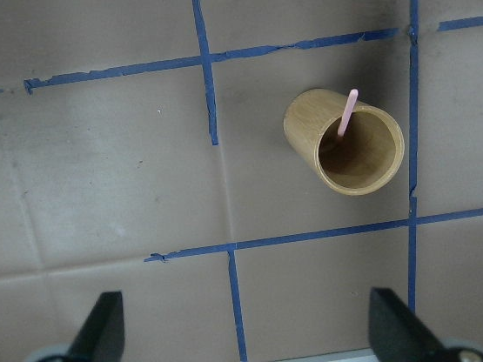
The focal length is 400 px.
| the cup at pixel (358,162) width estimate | 7.6 cm |
